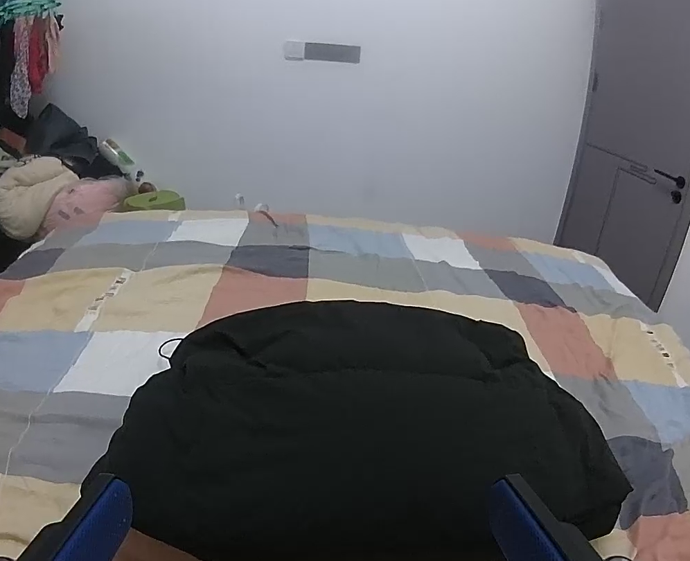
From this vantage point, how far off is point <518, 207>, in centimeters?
228.3
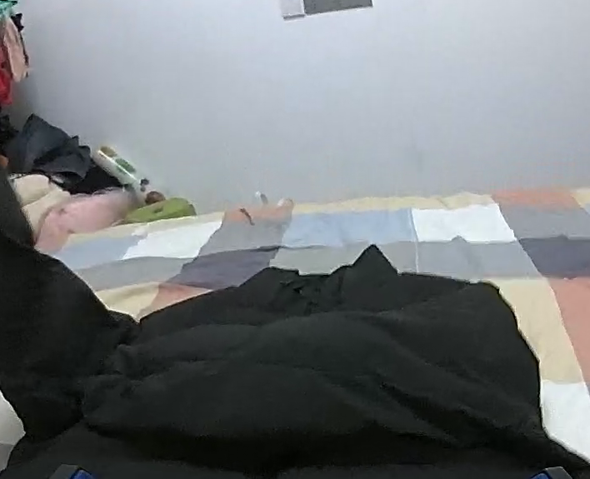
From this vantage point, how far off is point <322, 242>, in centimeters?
96.8
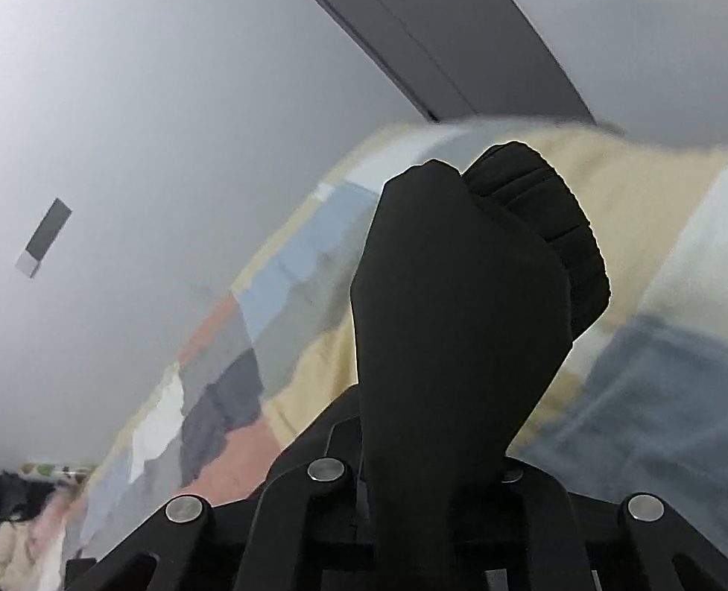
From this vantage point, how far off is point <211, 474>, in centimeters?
46.7
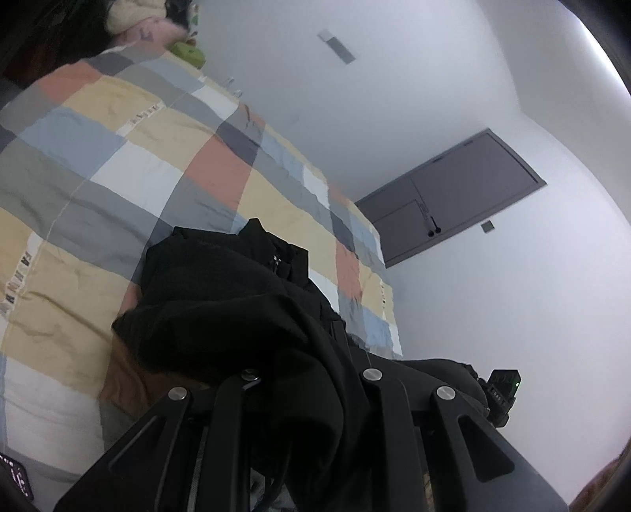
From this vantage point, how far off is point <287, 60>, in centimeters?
138.1
